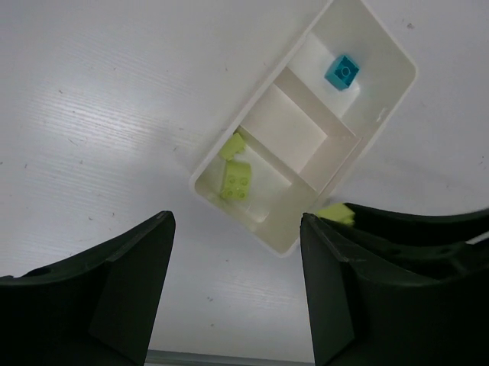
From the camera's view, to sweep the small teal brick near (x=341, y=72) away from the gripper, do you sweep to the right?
Yes.
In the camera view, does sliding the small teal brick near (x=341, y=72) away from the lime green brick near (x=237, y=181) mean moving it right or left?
Right.
